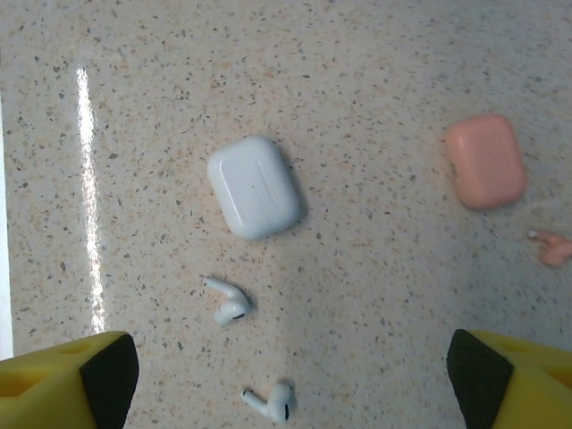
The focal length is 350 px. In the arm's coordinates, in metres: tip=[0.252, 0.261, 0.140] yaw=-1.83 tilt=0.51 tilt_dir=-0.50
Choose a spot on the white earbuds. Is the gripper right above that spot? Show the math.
White earbuds: pixel (228, 304)
Spot straight below the gripper: (265, 279)
Error right in the picture ≈ -0.024 m
Error up in the picture ≈ -0.012 m
Picture right, in the arm's axes = (cos(yaw), sin(yaw)) = (cos(-1.83), sin(-1.83)) = (-0.256, -0.967)
Picture up, in the arm's axes = (-sin(yaw), cos(yaw)) = (0.967, -0.256)
Move = error right × picture right + error up × picture up = -0.024 × (-0.256, -0.967) + (-0.012) × (0.967, -0.256) = (-0.005, 0.026) m
Target = tip + move = (0.252, 0.261) + (-0.005, 0.026) = (0.247, 0.287) m
Distance to move = √((-0.005)² + 0.026²) = 0.026 m
Lined up (within 0.02 m)? 0.026 ≥ 0.02, so no
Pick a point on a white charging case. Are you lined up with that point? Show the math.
White charging case: pixel (256, 186)
Spot straight below the gripper: (265, 279)
Error right in the picture ≈ -0.007 m
Error up in the picture ≈ 0.057 m
Picture right, in the arm's axes = (cos(yaw), sin(yaw)) = (cos(-1.83), sin(-1.83)) = (-0.256, -0.967)
Picture up, in the arm's axes = (-sin(yaw), cos(yaw)) = (0.967, -0.256)
Move = error right × picture right + error up × picture up = -0.007 × (-0.256, -0.967) + 0.057 × (0.967, -0.256) = (0.057, -0.008) m
Target = tip + move = (0.252, 0.261) + (0.057, -0.008) = (0.309, 0.253) m
Distance to move = √(0.057² + (-0.008)²) = 0.058 m
Lined up (within 0.02 m)? 0.058 ≥ 0.02, so no
